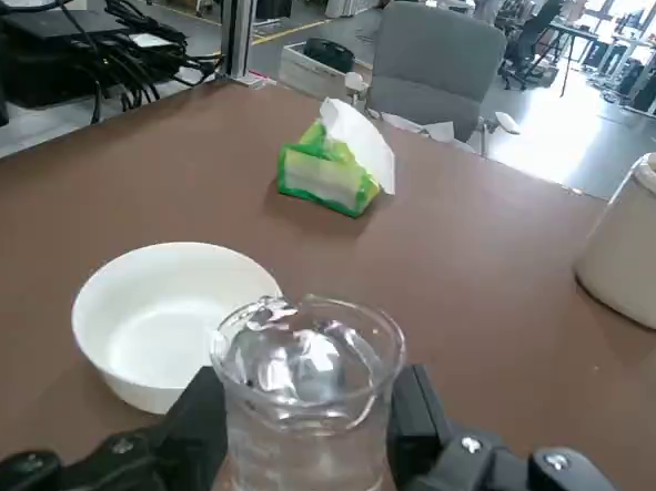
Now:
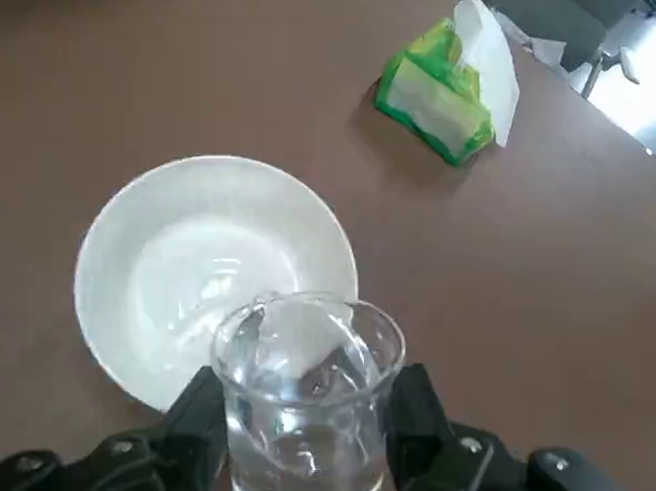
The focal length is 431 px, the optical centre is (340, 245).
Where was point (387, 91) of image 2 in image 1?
[284, 177]
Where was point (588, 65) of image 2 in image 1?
[477, 133]
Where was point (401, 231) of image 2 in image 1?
[320, 271]
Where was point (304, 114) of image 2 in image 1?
[222, 210]
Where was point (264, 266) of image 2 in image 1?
[204, 315]
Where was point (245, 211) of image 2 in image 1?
[179, 276]
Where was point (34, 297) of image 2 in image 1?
[15, 380]
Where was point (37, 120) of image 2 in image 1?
[3, 259]
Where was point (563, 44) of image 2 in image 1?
[450, 123]
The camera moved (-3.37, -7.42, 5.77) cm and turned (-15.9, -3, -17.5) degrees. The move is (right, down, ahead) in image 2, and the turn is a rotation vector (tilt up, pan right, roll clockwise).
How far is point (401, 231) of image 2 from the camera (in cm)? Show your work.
Match in image 1: (320, 271)
Lens distortion: small
Without the rotation = (320, 271) rotated by (15.9, 3, 17.5) degrees = (354, 148)
Parallax in y = 148 - 231 = -83 px
Pixels from centre = 148 - 245 = -97 px
Depth = (focal length * move down - pixels from centre * move ahead) / parallax = (431 * (-7.42) - (-97) * 5.77) / (-83) = (-3198.02 - (-559.69)) / (-83) = -2638.33 / (-83) = 31.8 cm
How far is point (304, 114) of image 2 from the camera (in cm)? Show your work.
Match in image 1: (222, 210)
Lens distortion: small
Without the rotation = (222, 210) rotated by (15.9, 3, 17.5) degrees = (274, 53)
Parallax in y = 53 - 114 = -61 px
Pixels from centre = 53 - 245 = -192 px
Depth = (focal length * move down - pixels from centre * move ahead) / parallax = (431 * (-7.42) - (-192) * 5.77) / (-61) = (-3198.02 - (-1107.84)) / (-61) = -2090.18 / (-61) = 34.3 cm
